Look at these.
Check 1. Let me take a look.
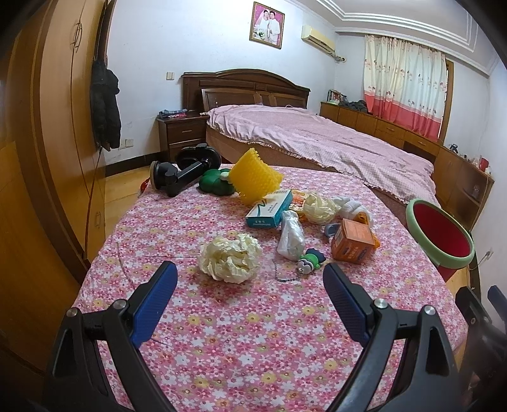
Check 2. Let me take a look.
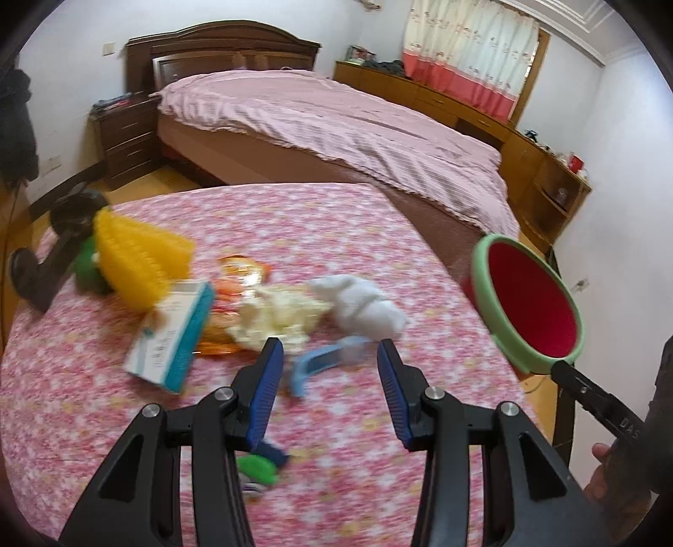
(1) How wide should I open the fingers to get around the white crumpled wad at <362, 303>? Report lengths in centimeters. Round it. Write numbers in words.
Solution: five centimetres
